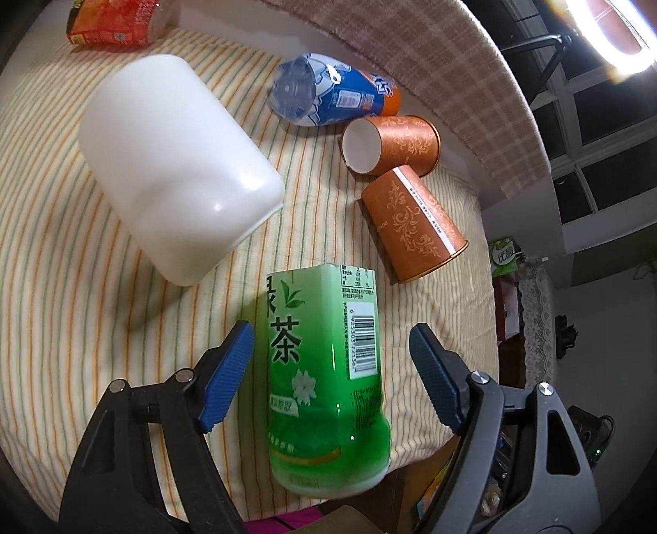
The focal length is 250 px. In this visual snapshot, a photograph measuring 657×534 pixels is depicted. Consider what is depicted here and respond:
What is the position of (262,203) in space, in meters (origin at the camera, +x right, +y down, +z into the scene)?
(-0.025, -0.022, 0.091)

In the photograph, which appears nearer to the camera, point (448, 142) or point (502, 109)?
point (502, 109)

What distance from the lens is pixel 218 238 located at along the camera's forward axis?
83 millimetres

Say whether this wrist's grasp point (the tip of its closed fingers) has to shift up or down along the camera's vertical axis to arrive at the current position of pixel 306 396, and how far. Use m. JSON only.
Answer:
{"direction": "down", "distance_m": 0.025}

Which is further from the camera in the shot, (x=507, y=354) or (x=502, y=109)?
(x=507, y=354)

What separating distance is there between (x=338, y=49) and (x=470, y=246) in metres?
0.35

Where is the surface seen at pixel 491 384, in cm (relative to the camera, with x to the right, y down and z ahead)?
(5.5, 4.1, 6.4)

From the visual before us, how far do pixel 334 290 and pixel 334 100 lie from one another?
14.6cm

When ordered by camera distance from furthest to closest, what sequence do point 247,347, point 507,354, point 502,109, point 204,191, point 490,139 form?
point 507,354 > point 490,139 > point 502,109 > point 247,347 > point 204,191

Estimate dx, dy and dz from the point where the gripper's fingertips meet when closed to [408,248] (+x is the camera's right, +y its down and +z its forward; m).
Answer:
(0.064, -0.045, 0.062)

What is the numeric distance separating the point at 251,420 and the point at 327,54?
33.7 centimetres

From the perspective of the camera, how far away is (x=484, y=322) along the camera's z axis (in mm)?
355

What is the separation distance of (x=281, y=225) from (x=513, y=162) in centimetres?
44.7

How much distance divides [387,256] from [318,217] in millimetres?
81

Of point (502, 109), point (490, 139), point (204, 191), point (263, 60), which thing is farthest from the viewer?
point (490, 139)

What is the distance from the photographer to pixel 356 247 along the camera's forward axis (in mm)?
212

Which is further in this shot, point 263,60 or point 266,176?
point 263,60

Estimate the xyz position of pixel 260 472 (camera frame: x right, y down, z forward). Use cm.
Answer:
(-4.3, 13.5, 11.6)

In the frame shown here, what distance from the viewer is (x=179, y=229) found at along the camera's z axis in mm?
78

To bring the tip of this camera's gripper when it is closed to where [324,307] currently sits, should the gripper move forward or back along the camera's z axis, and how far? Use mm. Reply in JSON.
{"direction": "back", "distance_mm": 22}

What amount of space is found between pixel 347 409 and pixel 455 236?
6.11 inches

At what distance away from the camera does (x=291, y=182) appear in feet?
0.62

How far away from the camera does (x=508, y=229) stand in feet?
2.15

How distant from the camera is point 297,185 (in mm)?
190

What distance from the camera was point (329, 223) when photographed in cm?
20.1

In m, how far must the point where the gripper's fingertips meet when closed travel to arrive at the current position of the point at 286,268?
0.06

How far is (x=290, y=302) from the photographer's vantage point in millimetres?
117
